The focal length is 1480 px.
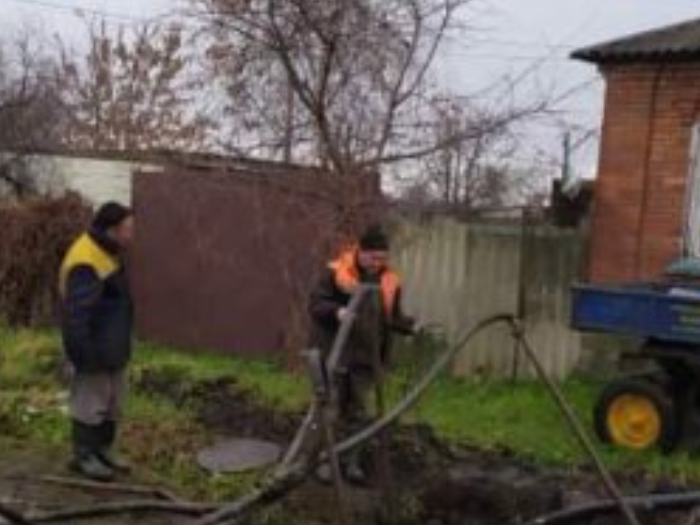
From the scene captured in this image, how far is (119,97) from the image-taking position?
3869cm

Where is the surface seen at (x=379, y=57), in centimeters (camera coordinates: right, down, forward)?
(26, -184, 1355)

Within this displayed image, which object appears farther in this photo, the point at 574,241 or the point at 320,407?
the point at 574,241

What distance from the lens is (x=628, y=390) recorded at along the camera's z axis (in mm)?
12308

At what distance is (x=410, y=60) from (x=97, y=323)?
5.33 metres

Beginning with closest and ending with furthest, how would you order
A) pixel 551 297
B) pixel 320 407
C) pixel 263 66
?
pixel 320 407 < pixel 263 66 < pixel 551 297

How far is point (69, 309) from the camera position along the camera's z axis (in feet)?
30.2

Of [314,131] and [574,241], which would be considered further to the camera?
[574,241]

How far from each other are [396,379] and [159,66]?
2609cm

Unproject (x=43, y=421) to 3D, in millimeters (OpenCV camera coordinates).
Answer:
(-2341, 1219, 11178)

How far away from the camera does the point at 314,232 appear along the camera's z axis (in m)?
15.0

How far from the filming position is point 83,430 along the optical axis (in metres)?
9.44

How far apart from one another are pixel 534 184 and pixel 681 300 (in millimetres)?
16855

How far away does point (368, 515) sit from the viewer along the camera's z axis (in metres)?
8.68

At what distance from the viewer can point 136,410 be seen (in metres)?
11.8

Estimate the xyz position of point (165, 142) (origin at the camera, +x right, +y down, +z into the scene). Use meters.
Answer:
(-4.45, -2.89, 35.60)

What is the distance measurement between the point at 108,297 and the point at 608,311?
4682 mm

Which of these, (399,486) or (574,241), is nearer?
(399,486)

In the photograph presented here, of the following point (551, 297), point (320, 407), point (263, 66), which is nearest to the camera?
point (320, 407)

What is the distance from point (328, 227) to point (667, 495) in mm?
5929

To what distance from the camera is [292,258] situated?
16.0 meters

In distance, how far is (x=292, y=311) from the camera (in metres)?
16.0

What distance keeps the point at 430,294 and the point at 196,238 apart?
2796 millimetres
